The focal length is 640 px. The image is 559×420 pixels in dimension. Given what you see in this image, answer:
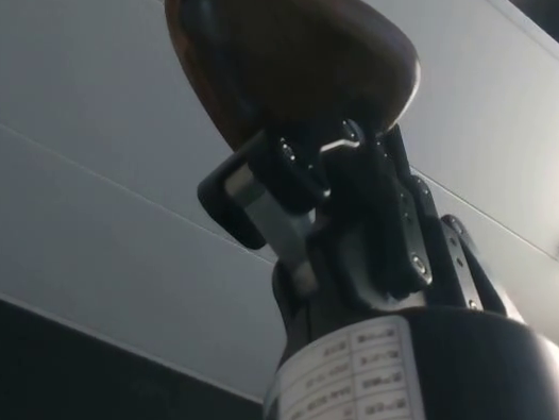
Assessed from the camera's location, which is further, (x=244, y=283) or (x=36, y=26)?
(x=244, y=283)

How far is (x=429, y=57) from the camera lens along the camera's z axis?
4.647 feet

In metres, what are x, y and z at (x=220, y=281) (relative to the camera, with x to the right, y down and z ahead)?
(-0.154, 0.186, 1.684)

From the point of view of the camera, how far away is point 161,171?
4.911 feet

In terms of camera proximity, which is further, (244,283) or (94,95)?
(244,283)

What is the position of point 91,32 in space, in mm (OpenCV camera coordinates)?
(-377, -357, 1314)

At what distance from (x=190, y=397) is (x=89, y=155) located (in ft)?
2.431

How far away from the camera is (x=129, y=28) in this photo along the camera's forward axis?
132.0 centimetres

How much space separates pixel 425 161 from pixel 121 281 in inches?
32.02

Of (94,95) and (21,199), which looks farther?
(21,199)

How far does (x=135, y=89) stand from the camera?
138.7cm

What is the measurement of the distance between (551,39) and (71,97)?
103.8 centimetres

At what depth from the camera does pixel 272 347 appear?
183.8cm

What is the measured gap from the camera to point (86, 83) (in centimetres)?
136.5

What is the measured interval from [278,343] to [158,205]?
1.855 feet

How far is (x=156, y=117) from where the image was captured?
56.17 inches

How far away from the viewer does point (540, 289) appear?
1.868 m
